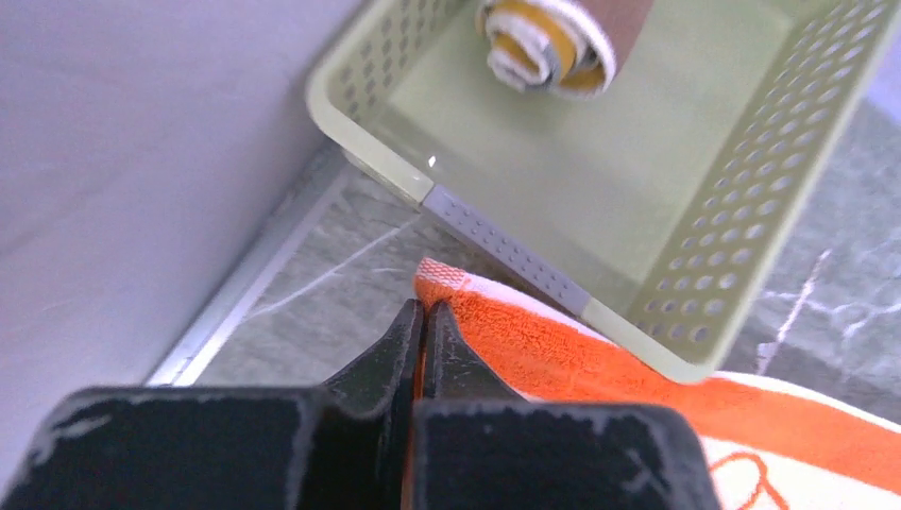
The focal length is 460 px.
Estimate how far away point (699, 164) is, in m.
0.298
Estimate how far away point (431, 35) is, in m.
0.270
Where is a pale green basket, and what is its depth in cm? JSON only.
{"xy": [630, 193], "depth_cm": 28.8}
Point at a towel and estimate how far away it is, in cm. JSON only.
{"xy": [561, 39], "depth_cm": 22.6}
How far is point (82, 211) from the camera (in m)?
0.124
